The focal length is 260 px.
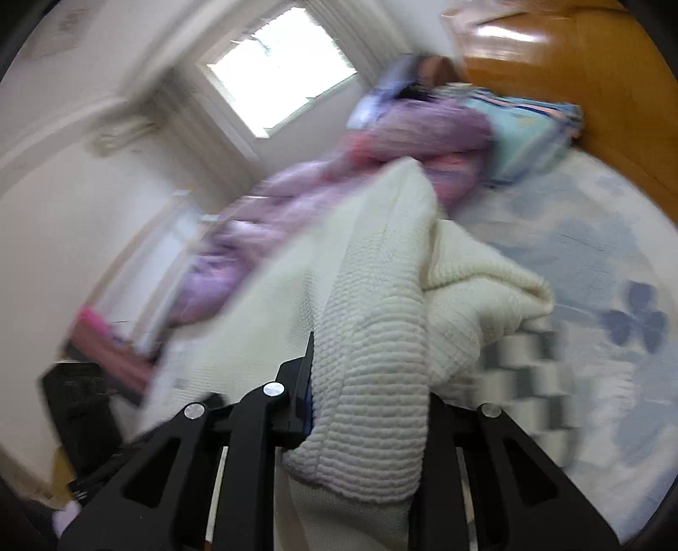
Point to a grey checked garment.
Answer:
[526, 381]

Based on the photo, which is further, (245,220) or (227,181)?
(227,181)

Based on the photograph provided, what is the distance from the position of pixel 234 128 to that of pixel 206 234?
196.7 cm

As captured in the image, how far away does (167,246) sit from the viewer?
2.442m

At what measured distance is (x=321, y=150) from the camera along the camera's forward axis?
2897mm

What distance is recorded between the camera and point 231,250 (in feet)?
4.106

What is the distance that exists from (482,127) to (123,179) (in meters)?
3.264

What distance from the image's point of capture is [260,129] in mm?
2824

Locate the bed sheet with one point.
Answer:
(593, 236)

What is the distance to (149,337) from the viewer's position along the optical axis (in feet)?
5.384

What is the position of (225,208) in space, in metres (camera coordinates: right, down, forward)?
(-1.595, -0.962, 3.369)

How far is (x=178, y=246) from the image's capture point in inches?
101.60

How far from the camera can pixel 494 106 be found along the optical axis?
0.709 metres

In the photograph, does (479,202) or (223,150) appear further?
(223,150)

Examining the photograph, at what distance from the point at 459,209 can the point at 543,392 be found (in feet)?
1.806

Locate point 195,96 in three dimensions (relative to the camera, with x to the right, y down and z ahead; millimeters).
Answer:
(-1760, -2221, 2282)

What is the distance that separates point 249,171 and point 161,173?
47.88 inches

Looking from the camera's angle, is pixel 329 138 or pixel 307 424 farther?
pixel 329 138

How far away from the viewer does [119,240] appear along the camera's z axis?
1897mm
